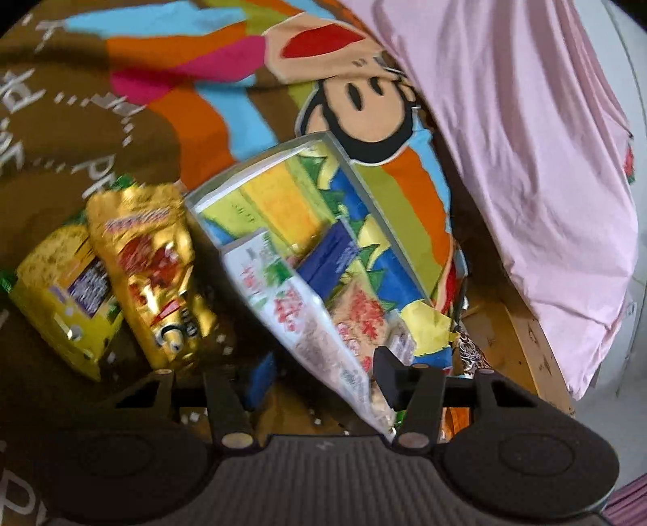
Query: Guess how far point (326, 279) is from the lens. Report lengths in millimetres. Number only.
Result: 257
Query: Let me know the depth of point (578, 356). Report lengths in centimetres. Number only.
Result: 59.5
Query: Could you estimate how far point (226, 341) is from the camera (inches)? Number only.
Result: 6.8
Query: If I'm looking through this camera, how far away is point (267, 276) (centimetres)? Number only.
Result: 16.5
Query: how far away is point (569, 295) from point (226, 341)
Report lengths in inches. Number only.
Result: 30.9
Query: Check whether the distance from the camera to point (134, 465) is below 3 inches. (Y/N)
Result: Y.
